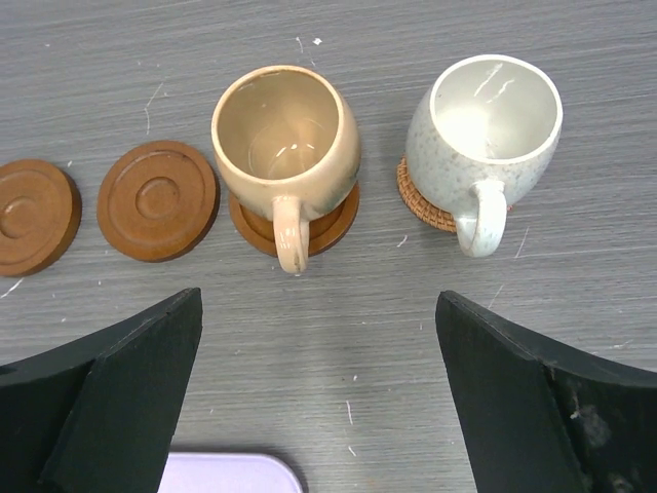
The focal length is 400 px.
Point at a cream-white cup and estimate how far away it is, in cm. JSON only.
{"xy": [485, 134], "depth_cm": 30.3}
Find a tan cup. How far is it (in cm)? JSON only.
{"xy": [285, 139], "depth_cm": 31.2}
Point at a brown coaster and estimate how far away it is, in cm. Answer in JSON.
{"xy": [339, 220], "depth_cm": 32.2}
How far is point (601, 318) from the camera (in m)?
0.292
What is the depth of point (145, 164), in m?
0.357
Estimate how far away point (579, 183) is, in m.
0.318
